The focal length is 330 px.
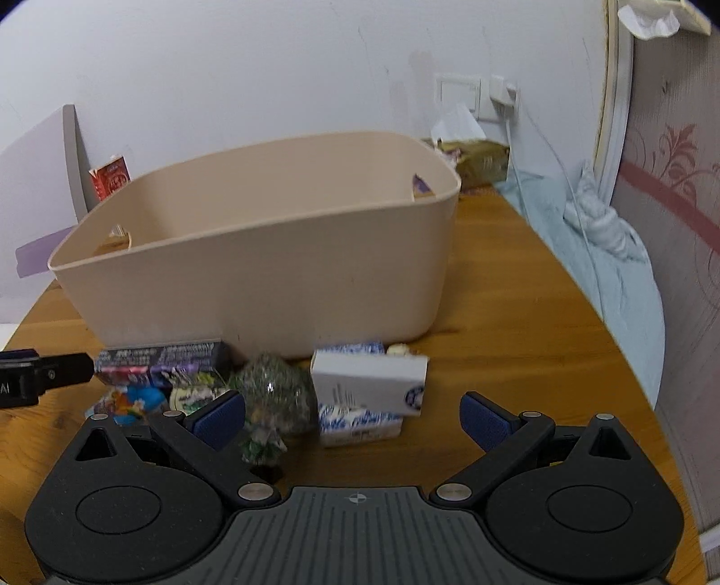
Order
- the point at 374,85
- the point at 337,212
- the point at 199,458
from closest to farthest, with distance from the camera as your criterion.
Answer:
the point at 199,458 → the point at 337,212 → the point at 374,85

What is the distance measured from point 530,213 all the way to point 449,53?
1.096ft

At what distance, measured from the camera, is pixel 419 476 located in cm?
17.3

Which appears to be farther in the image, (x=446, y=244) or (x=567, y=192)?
(x=567, y=192)

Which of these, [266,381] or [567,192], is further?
[567,192]

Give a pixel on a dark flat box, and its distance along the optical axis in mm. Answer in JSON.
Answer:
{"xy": [162, 360], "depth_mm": 188}

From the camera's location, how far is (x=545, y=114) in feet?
1.700

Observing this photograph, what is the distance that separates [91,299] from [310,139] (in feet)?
0.818

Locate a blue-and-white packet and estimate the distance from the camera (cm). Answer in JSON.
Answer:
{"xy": [360, 421], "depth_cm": 18.0}

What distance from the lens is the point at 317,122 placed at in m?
0.552

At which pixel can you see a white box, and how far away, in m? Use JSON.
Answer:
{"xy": [369, 380], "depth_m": 0.167}

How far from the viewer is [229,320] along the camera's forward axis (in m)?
0.192

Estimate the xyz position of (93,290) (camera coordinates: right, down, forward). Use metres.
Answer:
(-0.167, -0.016, 0.162)

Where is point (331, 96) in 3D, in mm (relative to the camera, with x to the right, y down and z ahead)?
(-51, -400, 518)

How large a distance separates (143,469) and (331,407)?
13.7cm

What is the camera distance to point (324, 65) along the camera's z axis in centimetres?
47.6

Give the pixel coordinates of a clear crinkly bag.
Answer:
[275, 396]

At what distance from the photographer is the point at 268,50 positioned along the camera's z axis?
17.60 inches

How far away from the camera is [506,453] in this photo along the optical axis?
70 millimetres

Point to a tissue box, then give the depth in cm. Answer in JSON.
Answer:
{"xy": [477, 162], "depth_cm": 44.1}

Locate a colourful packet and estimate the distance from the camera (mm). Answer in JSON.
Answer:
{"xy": [131, 401], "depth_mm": 191}

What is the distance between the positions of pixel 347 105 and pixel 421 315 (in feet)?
1.638

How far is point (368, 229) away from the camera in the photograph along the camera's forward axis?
0.539 feet
